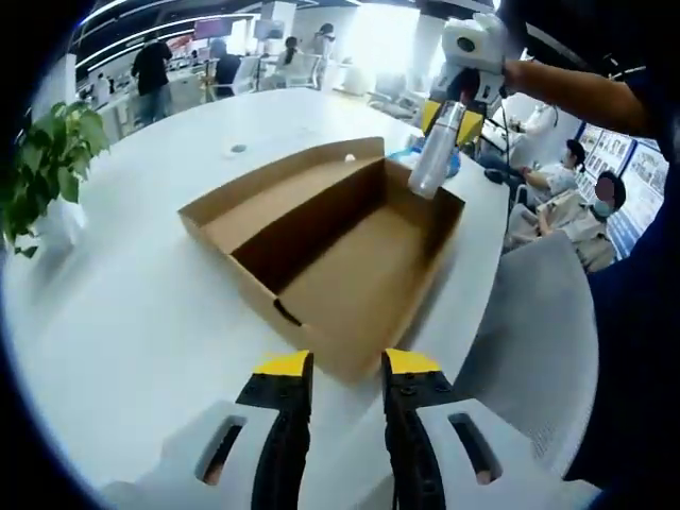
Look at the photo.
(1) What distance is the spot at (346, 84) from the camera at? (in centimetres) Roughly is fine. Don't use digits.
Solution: Three hundred seventy-six centimetres.
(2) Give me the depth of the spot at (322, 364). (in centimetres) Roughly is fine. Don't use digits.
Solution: Twenty-one centimetres.
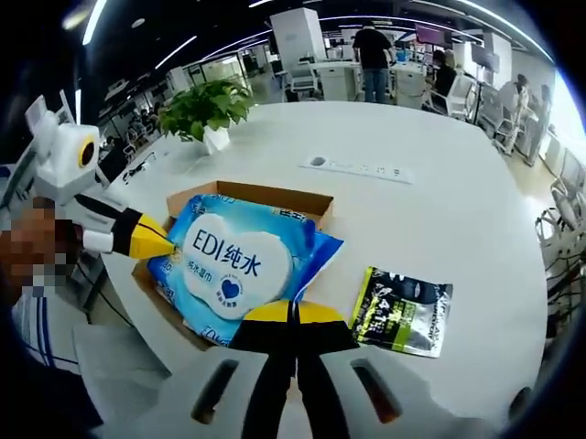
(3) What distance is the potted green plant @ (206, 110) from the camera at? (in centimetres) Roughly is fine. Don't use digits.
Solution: Fifty-four centimetres.
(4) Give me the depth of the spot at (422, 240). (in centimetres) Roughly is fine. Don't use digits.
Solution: Twenty-nine centimetres.
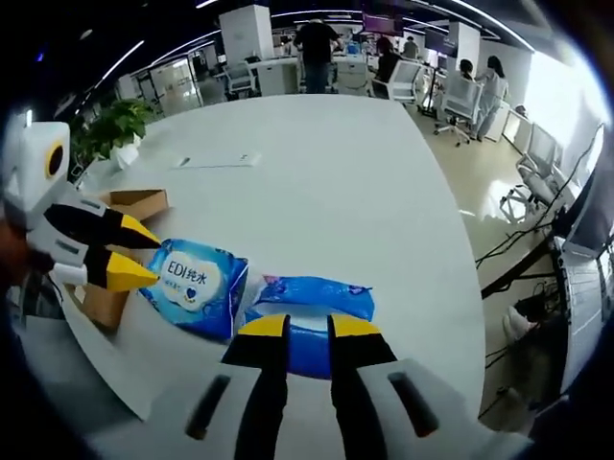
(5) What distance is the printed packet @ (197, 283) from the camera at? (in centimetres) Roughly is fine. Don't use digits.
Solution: Twenty-three centimetres.
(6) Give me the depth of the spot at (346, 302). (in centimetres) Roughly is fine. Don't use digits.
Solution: Nineteen centimetres.
